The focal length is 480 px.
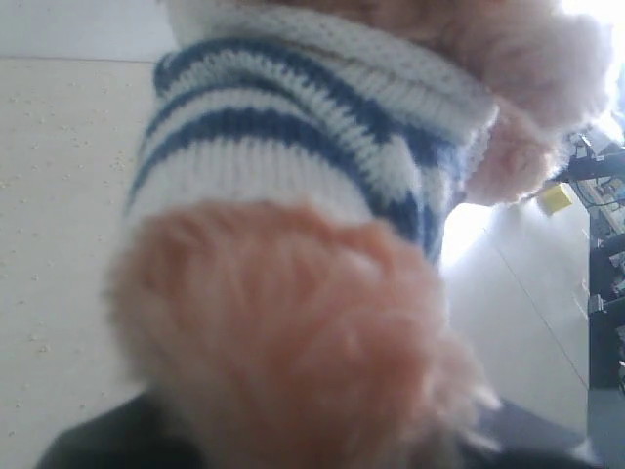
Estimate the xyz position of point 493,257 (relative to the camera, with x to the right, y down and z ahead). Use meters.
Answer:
(0.327, 0.079, 0.863)

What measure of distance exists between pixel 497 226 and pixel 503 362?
372mm

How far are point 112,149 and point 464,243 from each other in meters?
0.597

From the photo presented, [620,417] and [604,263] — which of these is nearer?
[620,417]

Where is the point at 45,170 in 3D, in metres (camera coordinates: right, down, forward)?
(-0.173, -0.028, 0.317)

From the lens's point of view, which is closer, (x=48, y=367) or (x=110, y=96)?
(x=48, y=367)

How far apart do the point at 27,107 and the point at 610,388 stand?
1.356 meters

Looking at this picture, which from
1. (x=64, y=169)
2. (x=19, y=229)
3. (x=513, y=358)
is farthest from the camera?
(x=513, y=358)

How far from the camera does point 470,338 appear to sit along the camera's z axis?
2.077 feet

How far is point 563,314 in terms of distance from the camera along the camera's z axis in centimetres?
98.9

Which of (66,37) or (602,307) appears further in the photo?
(602,307)

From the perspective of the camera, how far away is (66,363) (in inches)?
10.47

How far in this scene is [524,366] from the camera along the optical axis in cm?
71.3

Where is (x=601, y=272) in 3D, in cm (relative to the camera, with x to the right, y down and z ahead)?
(87.0, 17.7, 145.4)

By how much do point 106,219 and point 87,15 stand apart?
17.2 centimetres

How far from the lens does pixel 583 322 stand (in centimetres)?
105.6

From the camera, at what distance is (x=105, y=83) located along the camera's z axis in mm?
398

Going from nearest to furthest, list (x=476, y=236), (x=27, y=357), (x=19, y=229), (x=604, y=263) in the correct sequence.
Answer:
1. (x=27, y=357)
2. (x=19, y=229)
3. (x=476, y=236)
4. (x=604, y=263)

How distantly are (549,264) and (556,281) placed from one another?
0.166 ft

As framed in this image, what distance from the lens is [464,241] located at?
800 millimetres

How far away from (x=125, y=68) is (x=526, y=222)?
3.309ft

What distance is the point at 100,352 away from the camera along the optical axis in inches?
11.10

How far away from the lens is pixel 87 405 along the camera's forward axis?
0.262m
